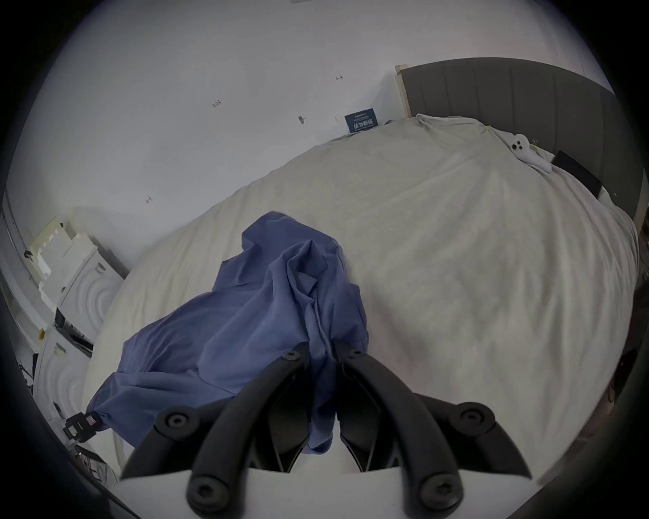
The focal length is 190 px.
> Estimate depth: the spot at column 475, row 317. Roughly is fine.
6 inches
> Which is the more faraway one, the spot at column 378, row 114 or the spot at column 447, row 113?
The spot at column 378, row 114
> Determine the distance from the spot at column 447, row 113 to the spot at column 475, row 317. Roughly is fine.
34 inches
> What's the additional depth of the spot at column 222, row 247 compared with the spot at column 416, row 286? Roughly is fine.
9 inches
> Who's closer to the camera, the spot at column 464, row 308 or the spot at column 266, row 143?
The spot at column 464, row 308
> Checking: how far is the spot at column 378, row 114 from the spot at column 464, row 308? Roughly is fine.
44 inches
